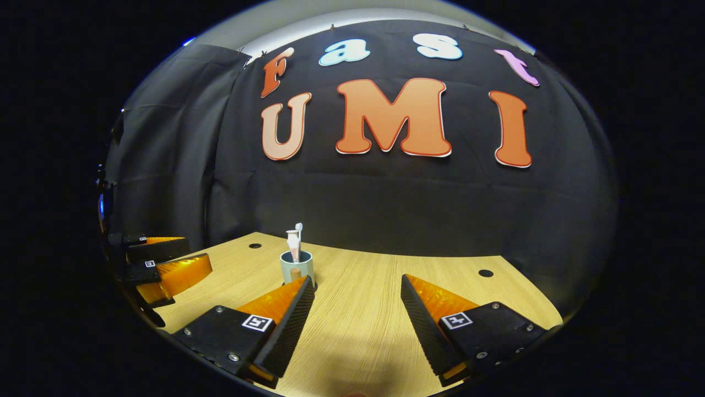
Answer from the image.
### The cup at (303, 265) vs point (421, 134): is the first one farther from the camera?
no

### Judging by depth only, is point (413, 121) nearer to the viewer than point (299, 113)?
yes

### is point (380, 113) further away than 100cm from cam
no

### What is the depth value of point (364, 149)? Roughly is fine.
52cm

